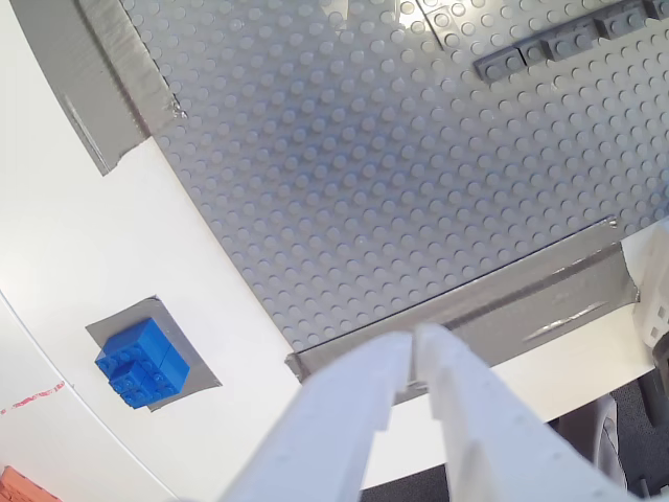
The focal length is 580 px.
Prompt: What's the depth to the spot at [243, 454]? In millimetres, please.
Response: Around 282 millimetres.

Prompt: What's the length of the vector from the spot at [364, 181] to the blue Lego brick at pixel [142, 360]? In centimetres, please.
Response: roughly 12.7 centimetres

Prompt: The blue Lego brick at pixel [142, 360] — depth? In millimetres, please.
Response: 232 millimetres.

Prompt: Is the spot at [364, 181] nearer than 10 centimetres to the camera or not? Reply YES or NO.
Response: NO

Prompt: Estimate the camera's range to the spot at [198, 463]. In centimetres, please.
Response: Close to 28.7 centimetres.

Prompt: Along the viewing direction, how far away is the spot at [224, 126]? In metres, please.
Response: 0.207 metres from the camera.

